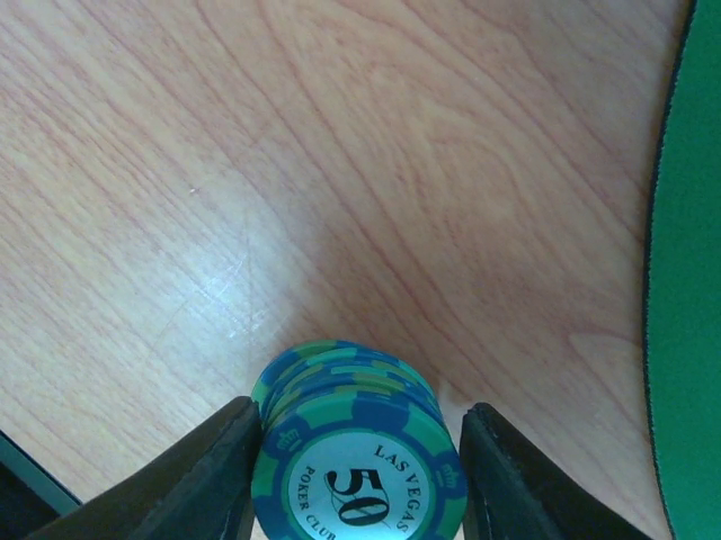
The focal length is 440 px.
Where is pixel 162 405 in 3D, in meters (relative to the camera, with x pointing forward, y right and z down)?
(0.110, -0.050, 0.034)

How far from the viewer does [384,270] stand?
9.9cm

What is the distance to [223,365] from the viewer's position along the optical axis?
4.18 inches

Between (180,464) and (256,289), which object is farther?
(256,289)

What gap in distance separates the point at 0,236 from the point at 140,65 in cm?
5.3

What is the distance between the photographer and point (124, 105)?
0.10m

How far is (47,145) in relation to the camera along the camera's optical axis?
9.7cm

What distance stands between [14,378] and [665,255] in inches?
6.17

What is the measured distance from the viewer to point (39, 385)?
0.11 metres

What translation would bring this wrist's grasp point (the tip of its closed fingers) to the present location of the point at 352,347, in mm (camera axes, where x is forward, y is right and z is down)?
(5, -3, -16)

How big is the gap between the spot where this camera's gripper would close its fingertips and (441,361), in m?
0.02

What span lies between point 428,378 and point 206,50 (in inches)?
3.44

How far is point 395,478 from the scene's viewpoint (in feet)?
0.25

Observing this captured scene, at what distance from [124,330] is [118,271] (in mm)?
14

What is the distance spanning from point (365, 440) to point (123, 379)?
0.07 meters

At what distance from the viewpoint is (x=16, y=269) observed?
0.341 ft

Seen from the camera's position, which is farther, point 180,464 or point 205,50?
point 205,50

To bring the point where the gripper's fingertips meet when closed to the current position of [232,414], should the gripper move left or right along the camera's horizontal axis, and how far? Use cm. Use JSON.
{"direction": "left", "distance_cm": 2.4}

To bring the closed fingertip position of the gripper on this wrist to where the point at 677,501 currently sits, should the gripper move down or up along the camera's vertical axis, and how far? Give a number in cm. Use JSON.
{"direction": "down", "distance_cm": 2.2}

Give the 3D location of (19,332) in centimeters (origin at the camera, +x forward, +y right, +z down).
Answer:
(10.7, -8.4, 1.6)

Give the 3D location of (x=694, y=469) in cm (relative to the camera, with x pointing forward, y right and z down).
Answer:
(10.3, 7.9, 4.7)

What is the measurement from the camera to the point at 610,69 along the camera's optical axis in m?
0.09

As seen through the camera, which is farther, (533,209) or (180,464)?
(533,209)

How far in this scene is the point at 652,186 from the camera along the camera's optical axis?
92 millimetres

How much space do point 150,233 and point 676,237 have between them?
4.54 inches
